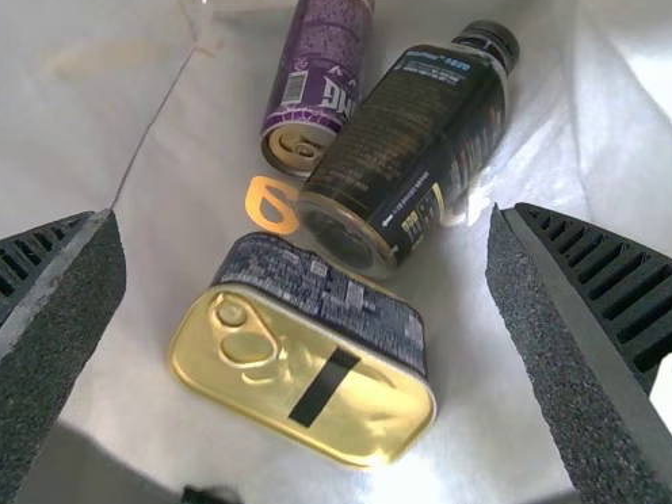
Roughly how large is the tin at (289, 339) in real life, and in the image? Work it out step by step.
Actual size ≈ 9.6 cm
Edges: (203, 297), (435, 410)
Size in pixels = sqrt((435 - 203)^2 + (410 - 297)^2) = 258 px
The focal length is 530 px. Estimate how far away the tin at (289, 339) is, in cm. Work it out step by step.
Distance = focal length * actual size / size in pixels = 530 * 9.6 / 258 = 19.7 cm
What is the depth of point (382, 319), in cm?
21.2
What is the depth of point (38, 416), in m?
0.079
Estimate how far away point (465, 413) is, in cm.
23.2
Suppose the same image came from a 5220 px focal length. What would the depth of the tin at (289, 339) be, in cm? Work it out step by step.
Distance = focal length * actual size / size in pixels = 5220 * 9.6 / 258 = 194.2 cm
